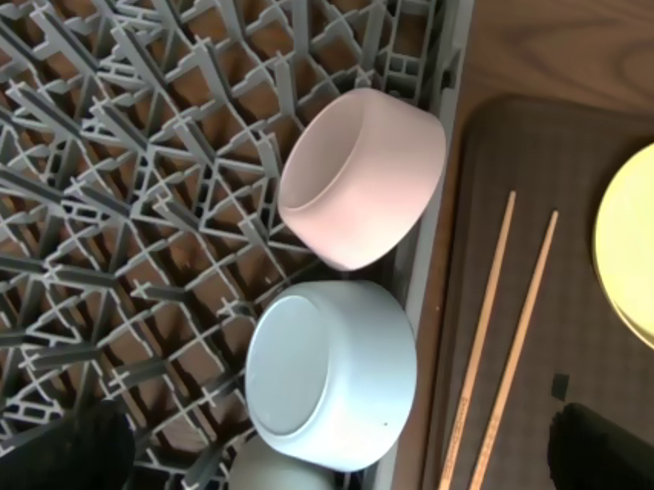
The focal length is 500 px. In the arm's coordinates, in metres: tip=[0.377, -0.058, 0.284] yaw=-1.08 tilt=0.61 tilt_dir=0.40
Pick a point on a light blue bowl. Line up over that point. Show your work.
Light blue bowl: at (330, 374)
Going straight down, the gripper lands at: (311, 367)
Gap right in the picture ≈ 0.010 m
Gap up in the picture ≈ -0.003 m
Picture right, in the arm's axes = (cos(yaw), sin(yaw)) = (cos(-1.08), sin(-1.08)) = (0.471, -0.882)
Picture up, in the arm's axes = (-sin(yaw), cos(yaw)) = (0.882, 0.471)
Move = gap right × picture right + gap up × picture up = 0.010 × (0.471, -0.882) + (-0.003) × (0.882, 0.471) = (0.002, -0.010) m
New position = tip + move = (0.377, -0.058) + (0.002, -0.010) = (0.379, -0.068) m
Distance to move = √(0.002² + (-0.010)²) = 0.010 m
Lined up before the move (within 0.02 m)? 0.010 < 0.02, so yes
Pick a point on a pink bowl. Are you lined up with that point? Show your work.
Pink bowl: at (362, 179)
Going straight down, the gripper lands at: (311, 367)
Gap right in the picture ≈ 0.026 m
Gap up in the picture ≈ 0.102 m
Picture right, in the arm's axes = (cos(yaw), sin(yaw)) = (cos(-1.08), sin(-1.08)) = (0.471, -0.882)
Picture up, in the arm's axes = (-sin(yaw), cos(yaw)) = (0.882, 0.471)
Move = gap right × picture right + gap up × picture up = 0.026 × (0.471, -0.882) + 0.102 × (0.882, 0.471) = (0.102, 0.025) m
New position = tip + move = (0.377, -0.058) + (0.102, 0.025) = (0.479, -0.033) m
Distance to move = √(0.102² + 0.025²) = 0.105 m
Lined up (within 0.02 m)? 0.105 ≥ 0.02, so no
